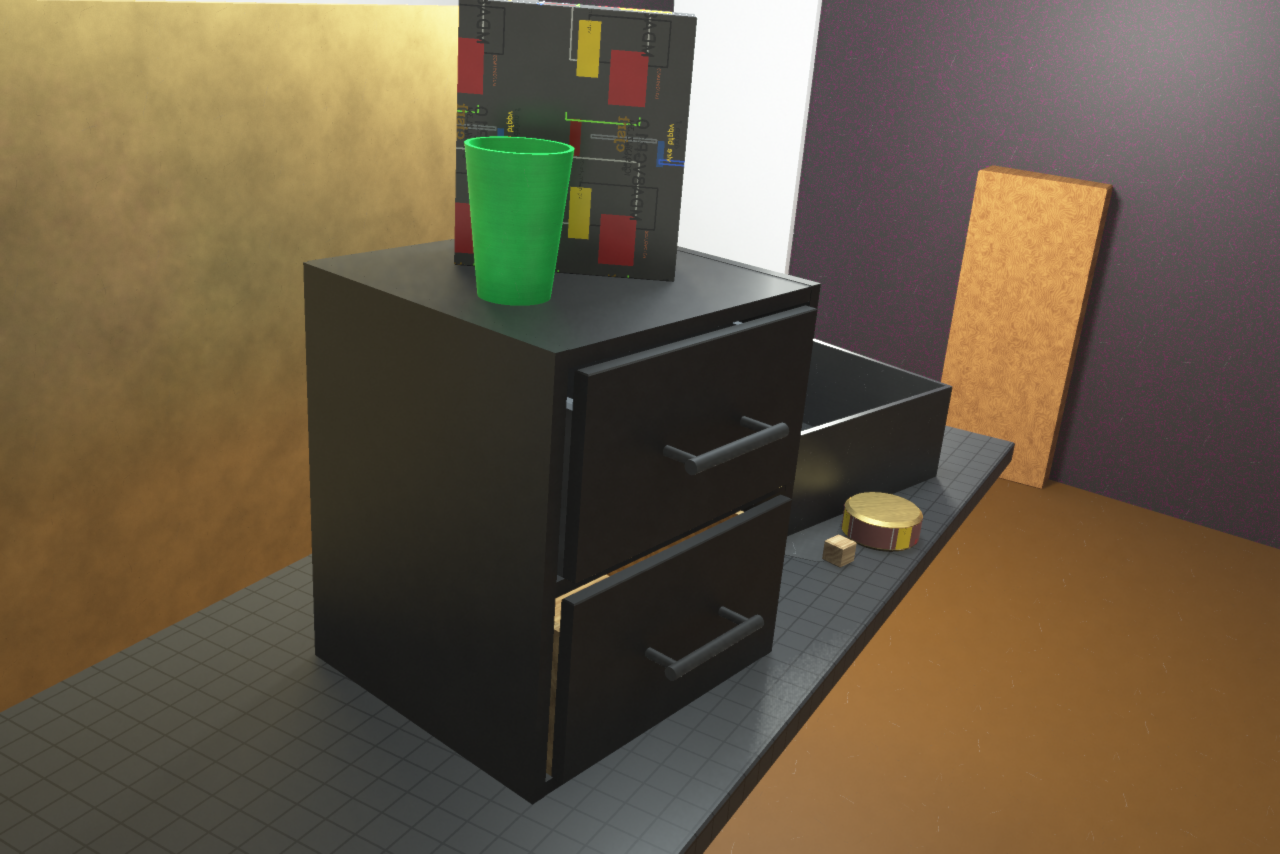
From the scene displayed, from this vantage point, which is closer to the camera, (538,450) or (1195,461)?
(538,450)

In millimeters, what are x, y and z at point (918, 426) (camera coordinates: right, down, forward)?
(332, -1, 1408)

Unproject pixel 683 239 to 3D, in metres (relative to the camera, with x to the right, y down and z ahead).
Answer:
(0.138, -0.596, 3.754)

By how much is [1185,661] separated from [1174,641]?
0.086m

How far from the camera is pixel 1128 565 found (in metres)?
3.075

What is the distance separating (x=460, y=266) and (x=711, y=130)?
2.825 metres

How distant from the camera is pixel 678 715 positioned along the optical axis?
3.168ft

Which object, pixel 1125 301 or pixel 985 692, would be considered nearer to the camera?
pixel 985 692

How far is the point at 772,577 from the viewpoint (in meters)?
1.002

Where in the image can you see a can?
[882, 521]

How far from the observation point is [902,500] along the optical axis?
1315 millimetres

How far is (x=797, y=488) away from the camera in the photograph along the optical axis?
1271mm

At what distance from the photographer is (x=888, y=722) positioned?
7.685 feet

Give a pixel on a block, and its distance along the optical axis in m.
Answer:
(839, 551), 1.222 m

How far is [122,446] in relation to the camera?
124.7 centimetres

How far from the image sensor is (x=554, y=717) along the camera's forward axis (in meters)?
0.844

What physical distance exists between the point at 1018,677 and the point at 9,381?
6.822ft

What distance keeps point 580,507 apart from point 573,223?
0.243 metres

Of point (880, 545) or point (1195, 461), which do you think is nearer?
point (880, 545)
